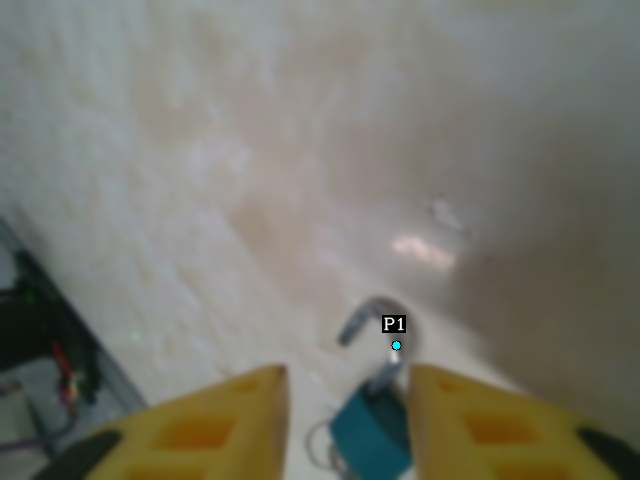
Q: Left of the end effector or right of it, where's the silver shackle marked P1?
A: Right.
